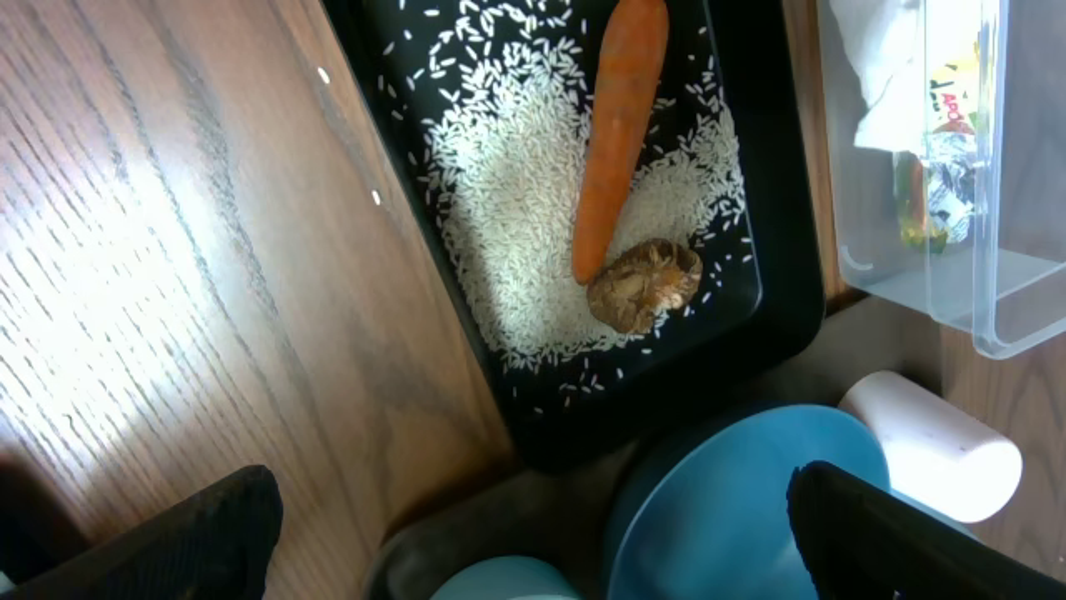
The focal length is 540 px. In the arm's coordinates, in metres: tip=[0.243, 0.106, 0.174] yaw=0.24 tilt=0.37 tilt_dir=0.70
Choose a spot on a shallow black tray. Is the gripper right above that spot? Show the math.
Shallow black tray: at (720, 344)
Where the gripper would land: (411, 266)
Gap right in the image ~ 0.179 m
Gap up in the image ~ -0.058 m
Image right, in the arm's axes = (cos(yaw), sin(yaw)) = (cos(0.24), sin(0.24)) = (0.971, 0.238)
Image up, in the arm's axes = (-sin(yaw), cos(yaw)) = (-0.238, 0.971)
Move = gap right * image right + gap up * image up = 0.179 * (0.971, 0.238) + (-0.058) * (-0.238, 0.971) = (0.188, -0.014) m
Target = tip + move = (0.243, 0.106) + (0.188, -0.014) = (0.431, 0.092) m
Distance to move = sqrt(0.188**2 + (-0.014)**2) = 0.189 m
Lined up (within 0.02 m)? 0.189 >= 0.02, so no
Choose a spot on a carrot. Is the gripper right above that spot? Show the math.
Carrot: at (638, 27)
Where the gripper would land: (411, 266)
Gap right in the image ~ 0.100 m
Gap up in the image ~ 0.106 m
Image right, in the arm's axes = (cos(yaw), sin(yaw)) = (cos(0.24), sin(0.24)) = (0.971, 0.238)
Image up, in the arm's axes = (-sin(yaw), cos(yaw)) = (-0.238, 0.971)
Move = gap right * image right + gap up * image up = 0.100 * (0.971, 0.238) + 0.106 * (-0.238, 0.971) = (0.072, 0.127) m
Target = tip + move = (0.243, 0.106) + (0.072, 0.127) = (0.315, 0.233) m
Distance to move = sqrt(0.072**2 + 0.127**2) = 0.146 m
Lined up (within 0.02 m)? 0.146 >= 0.02, so no
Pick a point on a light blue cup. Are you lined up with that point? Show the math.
Light blue cup: at (702, 544)
Where the gripper would land: (411, 266)
Gap right in the image ~ 0.187 m
Gap up in the image ~ -0.212 m
Image right, in the arm's axes = (cos(yaw), sin(yaw)) = (cos(0.24), sin(0.24)) = (0.971, 0.238)
Image up, in the arm's axes = (-sin(yaw), cos(yaw)) = (-0.238, 0.971)
Move = gap right * image right + gap up * image up = 0.187 * (0.971, 0.238) + (-0.212) * (-0.238, 0.971) = (0.232, -0.161) m
Target = tip + move = (0.243, 0.106) + (0.232, -0.161) = (0.475, -0.055) m
Distance to move = sqrt(0.232**2 + (-0.161)**2) = 0.282 m
Lined up (within 0.02 m)? 0.282 >= 0.02, so no
